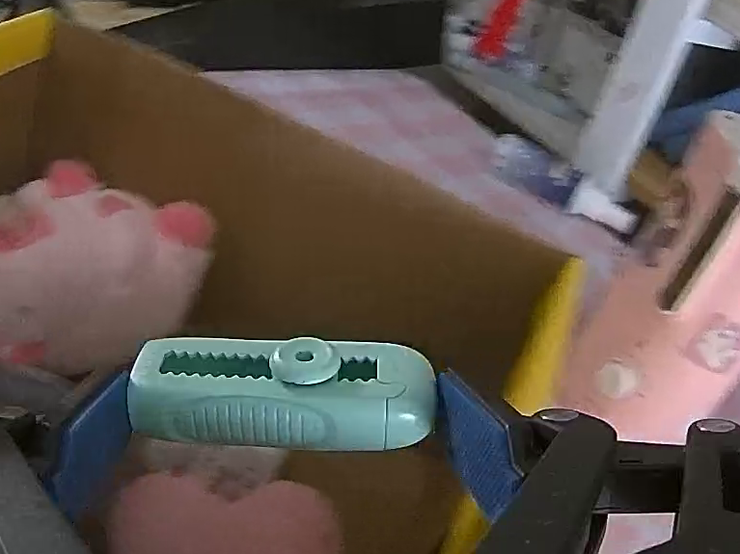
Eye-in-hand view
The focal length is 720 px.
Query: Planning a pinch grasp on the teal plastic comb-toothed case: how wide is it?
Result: I'd say 2.1 cm.
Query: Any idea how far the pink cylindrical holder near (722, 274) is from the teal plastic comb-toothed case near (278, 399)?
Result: Roughly 22.2 cm.
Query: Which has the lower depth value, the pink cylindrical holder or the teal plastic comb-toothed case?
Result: The teal plastic comb-toothed case.
